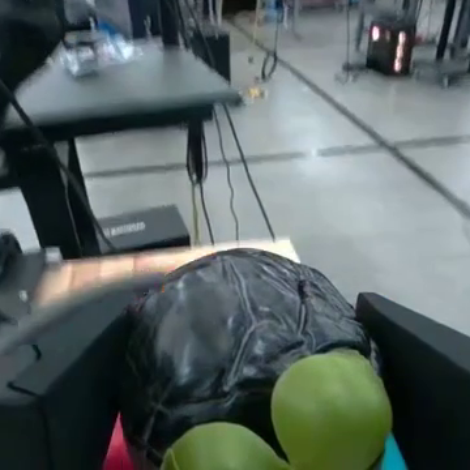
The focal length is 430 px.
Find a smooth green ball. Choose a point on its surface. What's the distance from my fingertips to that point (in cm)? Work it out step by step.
Where the fingertips would meet: pixel (249, 310), depth ≈ 10.9 cm
Smooth green ball: pixel (329, 404), depth ≈ 6.9 cm
Forward = object depth − fingertip depth = 6.9 − 10.9 = -4.0 cm
Right of the fingertips ≈ 0.9 cm
Down from the fingertips ≈ 0.8 cm
Distance = √(forward² + right² + down²) = √((-4.0)² + 0.9² + 0.8²) = 4.2 cm
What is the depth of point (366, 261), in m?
1.953
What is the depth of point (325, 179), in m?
2.640
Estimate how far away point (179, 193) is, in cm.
251.6
